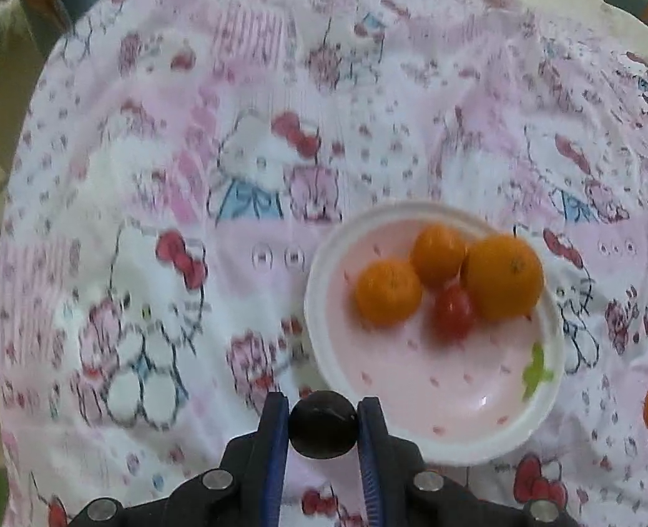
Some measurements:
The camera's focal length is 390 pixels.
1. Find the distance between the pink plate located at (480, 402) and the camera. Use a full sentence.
The pink plate located at (480, 402) is at a depth of 9.6 in.
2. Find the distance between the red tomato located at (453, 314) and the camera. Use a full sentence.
The red tomato located at (453, 314) is at a depth of 10.0 in.
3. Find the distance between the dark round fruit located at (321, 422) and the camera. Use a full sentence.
The dark round fruit located at (321, 422) is at a depth of 4.4 in.
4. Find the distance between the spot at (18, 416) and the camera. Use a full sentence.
The spot at (18, 416) is at a depth of 8.4 in.
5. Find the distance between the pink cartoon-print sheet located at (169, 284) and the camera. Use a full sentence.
The pink cartoon-print sheet located at (169, 284) is at a depth of 9.2 in.
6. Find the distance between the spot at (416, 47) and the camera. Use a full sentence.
The spot at (416, 47) is at a depth of 16.8 in.
